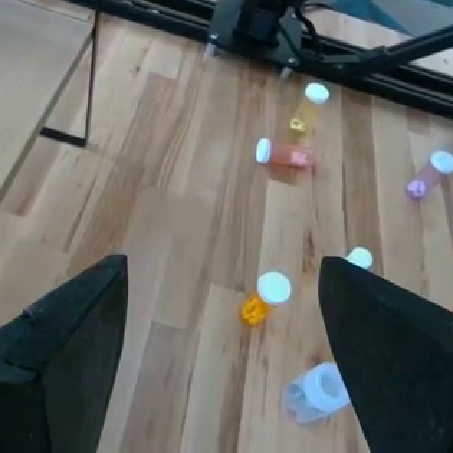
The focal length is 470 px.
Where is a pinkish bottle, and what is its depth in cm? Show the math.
Location: (440, 166)
Edges: (409, 196), (451, 154)
Size in pixels = √((451 - 409)² + (196 - 154)²) = 59 px
Real size ≈ 6.5 cm
Distance from the camera = focal length · real size / size in pixels = 470 · 6.5 / 59 = 51.8 cm
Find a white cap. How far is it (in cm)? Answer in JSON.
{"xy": [275, 288], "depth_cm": 37.4}
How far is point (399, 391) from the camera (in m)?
0.075
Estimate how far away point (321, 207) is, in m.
0.515
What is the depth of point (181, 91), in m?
0.573
